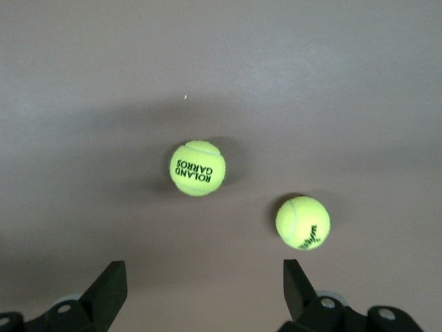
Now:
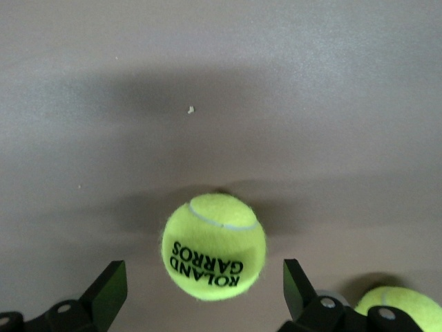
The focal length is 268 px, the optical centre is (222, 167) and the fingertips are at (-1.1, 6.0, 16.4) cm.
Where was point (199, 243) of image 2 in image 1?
[190, 158]
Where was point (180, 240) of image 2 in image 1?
[181, 158]
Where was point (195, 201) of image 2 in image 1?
[188, 143]
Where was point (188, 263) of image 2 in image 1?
[185, 168]
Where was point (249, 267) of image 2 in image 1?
[216, 172]
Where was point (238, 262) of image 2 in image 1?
[210, 168]
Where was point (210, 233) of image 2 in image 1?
[196, 153]
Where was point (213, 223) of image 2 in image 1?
[197, 150]
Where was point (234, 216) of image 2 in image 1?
[208, 148]
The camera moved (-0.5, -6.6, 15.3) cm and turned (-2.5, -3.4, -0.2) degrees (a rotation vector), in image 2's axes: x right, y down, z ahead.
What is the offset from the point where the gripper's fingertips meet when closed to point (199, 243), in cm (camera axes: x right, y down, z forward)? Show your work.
Same point in image 1: (190, 158)
Lens distortion: small
Without the rotation = (190, 158) rotated by (2.5, 3.4, 0.2) degrees = (206, 146)
Disparity in y = 146 - 243 = -97 px
Pixels from centre = 146 - 167 = -21 px
Depth = (focal length × move down - pixels from centre × move ahead) / disparity = (268 × (-6.6) - (-21) × 15.3) / (-97) = (-1768.8 - (-321.3)) / (-97) = -1447.5 / (-97) = 14.9 cm
Right of the camera = (x - centre x) × depth / focal length = (199 - 222) × 14.9 / 268 = -1.3 cm
Down from the camera = (y - centre y) × depth / focal length = (243 - 167) × 14.9 / 268 = 4.2 cm
Offset = (right, down, depth) - fingertips = (-1.3, 4.2, 14.9) - (-1.1, 6.0, 16.4) = (-0.2, -1.8, -1.5) cm
Would closing now pinch that exact spot? no
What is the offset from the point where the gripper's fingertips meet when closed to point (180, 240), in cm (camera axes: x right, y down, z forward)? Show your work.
Same point in image 1: (181, 158)
Lens distortion: small
Without the rotation = (181, 158) rotated by (2.5, 3.4, 0.2) degrees = (197, 146)
Disparity in y = 146 - 240 = -94 px
Pixels from centre = 146 - 167 = -21 px
Depth = (focal length × move down - pixels from centre × move ahead) / disparity = (268 × (-6.6) - (-21) × 15.3) / (-94) = (-1768.8 - (-321.3)) / (-94) = -1447.5 / (-94) = 15.4 cm
Right of the camera = (x - centre x) × depth / focal length = (180 - 222) × 15.4 / 268 = -2.4 cm
Down from the camera = (y - centre y) × depth / focal length = (240 - 167) × 15.4 / 268 = 4.2 cm
Offset = (right, down, depth) - fingertips = (-2.4, 4.2, 15.4) - (-1.1, 6.0, 16.4) = (-1.3, -1.8, -1.0) cm
Would closing now pinch that exact spot? no
